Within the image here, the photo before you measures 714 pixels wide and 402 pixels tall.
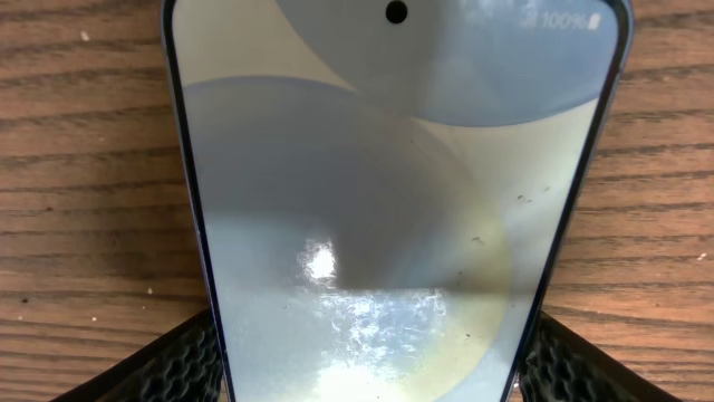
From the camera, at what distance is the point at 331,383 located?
0.093 metres

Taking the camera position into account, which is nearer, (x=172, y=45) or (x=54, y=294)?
(x=172, y=45)

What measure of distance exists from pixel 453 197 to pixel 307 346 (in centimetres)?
5.0

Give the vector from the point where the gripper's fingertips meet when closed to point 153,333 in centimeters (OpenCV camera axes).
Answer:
(-5.5, 0.2, 0.2)

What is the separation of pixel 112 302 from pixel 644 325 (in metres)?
0.141

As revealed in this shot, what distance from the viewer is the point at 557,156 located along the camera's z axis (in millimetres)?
67

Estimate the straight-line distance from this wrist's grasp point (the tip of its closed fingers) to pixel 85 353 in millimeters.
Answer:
77

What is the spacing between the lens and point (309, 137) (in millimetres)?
66

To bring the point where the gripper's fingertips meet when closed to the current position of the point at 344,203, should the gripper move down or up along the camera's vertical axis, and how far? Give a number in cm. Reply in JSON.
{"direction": "up", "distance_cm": 3.3}

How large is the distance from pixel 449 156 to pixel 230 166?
0.041m

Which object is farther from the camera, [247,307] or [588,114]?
[247,307]

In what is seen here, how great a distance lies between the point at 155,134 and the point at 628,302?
120mm

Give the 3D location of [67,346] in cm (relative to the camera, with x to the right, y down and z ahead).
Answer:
(-8.1, 4.0, 10.0)

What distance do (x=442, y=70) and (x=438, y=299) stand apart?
0.159 ft

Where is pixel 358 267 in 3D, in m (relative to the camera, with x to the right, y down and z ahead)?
(0.000, 0.014, 0.078)

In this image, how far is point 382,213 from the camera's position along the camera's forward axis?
0.072m

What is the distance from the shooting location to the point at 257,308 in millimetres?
83

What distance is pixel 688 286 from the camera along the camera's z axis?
91mm

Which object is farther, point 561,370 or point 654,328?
point 654,328

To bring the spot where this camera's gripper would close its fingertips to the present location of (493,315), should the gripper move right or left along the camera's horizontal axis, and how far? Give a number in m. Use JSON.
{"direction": "right", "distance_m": 0.032}

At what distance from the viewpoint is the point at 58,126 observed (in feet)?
0.239

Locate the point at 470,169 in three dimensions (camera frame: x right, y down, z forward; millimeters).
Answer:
(21, -6, 68)

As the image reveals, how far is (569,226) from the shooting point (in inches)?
3.26

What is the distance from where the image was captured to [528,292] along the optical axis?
8.0 cm

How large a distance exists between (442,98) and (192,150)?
0.153 feet
